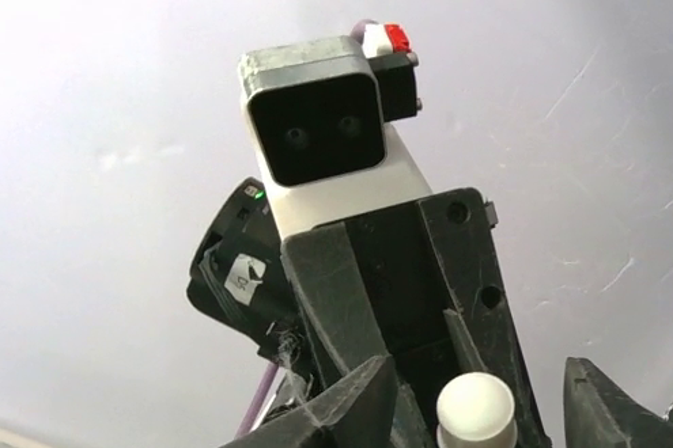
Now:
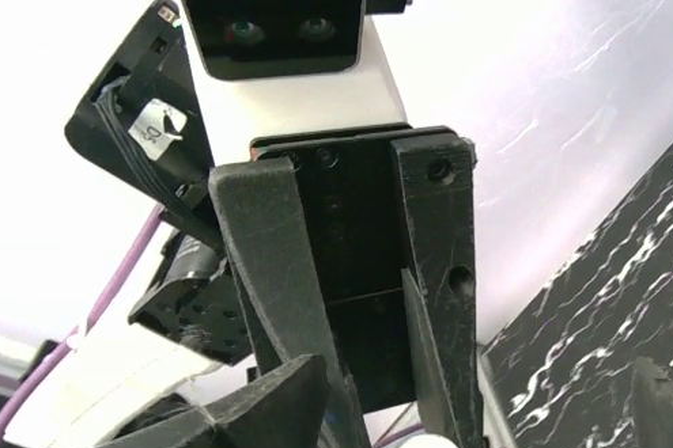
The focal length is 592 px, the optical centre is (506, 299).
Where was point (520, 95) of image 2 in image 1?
[615, 237]
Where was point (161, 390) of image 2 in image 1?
out of view
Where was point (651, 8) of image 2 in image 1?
out of view
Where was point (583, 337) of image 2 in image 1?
out of view
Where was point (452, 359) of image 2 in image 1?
moved
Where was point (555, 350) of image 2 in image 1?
out of view
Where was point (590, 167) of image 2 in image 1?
out of view
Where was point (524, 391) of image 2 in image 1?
out of view
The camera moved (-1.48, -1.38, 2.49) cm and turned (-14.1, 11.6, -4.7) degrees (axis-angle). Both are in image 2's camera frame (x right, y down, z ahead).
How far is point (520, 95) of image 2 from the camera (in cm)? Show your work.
Same point in image 1: (615, 237)
Lens distortion: small
Corrected for the turn = (615, 237) rotated by (14.1, -11.6, 4.7) degrees = (507, 90)
Disparity in x = 507 - 520 = -13 px
Pixels from centre = 507 - 506 = 1 px
Depth = (focal length × move right - pixels from centre × move ahead) / disparity = (592 × (-1.48) - 1 × 2.49) / (-13) = (-876.16 - 2.49) / (-13) = -878.65 / (-13) = 67.6 cm
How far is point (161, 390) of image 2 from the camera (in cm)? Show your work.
Same point in image 1: out of view, so can't triangulate
Depth ≈ 34.9 cm
